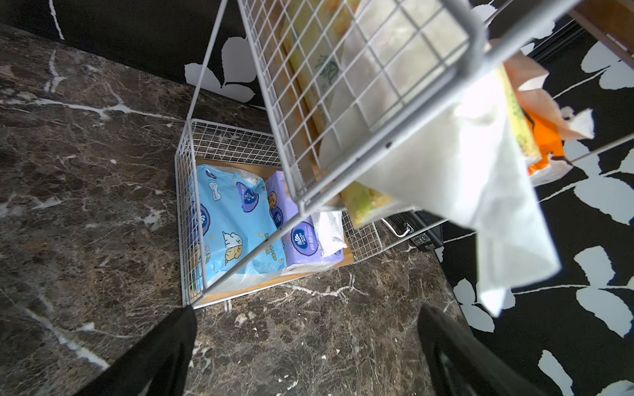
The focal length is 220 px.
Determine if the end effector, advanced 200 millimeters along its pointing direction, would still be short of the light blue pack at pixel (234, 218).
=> No
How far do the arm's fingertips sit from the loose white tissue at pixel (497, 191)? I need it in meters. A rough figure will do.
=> The fingertips are 0.08 meters from the loose white tissue at pixel (497, 191).
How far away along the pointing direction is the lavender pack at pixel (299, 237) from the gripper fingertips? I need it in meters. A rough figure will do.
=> Roughly 0.18 meters.
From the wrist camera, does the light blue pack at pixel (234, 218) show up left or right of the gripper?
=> My answer: left.
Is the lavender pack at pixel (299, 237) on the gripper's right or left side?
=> Left, judging by the image.
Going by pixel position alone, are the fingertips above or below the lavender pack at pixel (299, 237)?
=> In the picture, the fingertips are below the lavender pack at pixel (299, 237).
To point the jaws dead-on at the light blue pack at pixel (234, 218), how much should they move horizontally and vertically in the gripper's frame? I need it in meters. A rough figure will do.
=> To line the gripper up with the light blue pack at pixel (234, 218) in its own frame, it should move 0.09 meters left and 0.06 meters down.
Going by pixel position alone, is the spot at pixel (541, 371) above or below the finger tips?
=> In the 2D image, the spot at pixel (541, 371) is below the finger tips.
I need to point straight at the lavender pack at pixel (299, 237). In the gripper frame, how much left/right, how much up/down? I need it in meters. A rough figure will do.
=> The in-plane displacement from the gripper axis to the lavender pack at pixel (299, 237) amounts to 0.02 meters left and 0.10 meters down.
